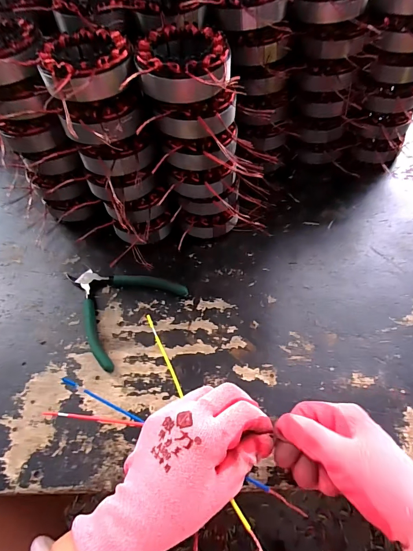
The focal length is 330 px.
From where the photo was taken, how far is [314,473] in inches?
10.09

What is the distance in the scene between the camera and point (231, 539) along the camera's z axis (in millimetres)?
722

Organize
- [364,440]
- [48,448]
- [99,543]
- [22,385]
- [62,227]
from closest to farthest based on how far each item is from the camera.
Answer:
[99,543] → [364,440] → [48,448] → [22,385] → [62,227]

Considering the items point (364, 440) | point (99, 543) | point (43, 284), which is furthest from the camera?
point (43, 284)

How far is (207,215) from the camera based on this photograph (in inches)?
17.66

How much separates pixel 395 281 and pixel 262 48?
328 mm

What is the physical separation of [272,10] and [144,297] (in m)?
0.371

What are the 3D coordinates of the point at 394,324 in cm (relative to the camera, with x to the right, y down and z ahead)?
(21.7, 5.6, 38.4)

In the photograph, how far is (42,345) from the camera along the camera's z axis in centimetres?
38.3

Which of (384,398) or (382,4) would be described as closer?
(384,398)

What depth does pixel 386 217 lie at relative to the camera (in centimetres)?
47.3

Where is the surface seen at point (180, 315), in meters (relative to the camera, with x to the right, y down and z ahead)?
(-0.031, 0.048, 0.402)

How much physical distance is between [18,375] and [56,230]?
20.9 cm

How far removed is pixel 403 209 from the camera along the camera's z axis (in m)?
0.478

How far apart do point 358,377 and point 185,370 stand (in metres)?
0.183

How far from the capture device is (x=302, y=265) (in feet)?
1.430

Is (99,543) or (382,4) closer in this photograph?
(99,543)

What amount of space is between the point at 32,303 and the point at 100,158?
203mm

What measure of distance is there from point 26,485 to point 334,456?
27.0cm

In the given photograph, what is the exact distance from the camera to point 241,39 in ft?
1.300

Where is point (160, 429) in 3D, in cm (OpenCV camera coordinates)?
(-3.5, 11.7, 25.3)

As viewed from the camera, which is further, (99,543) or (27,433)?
(27,433)

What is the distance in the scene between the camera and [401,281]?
1.363ft
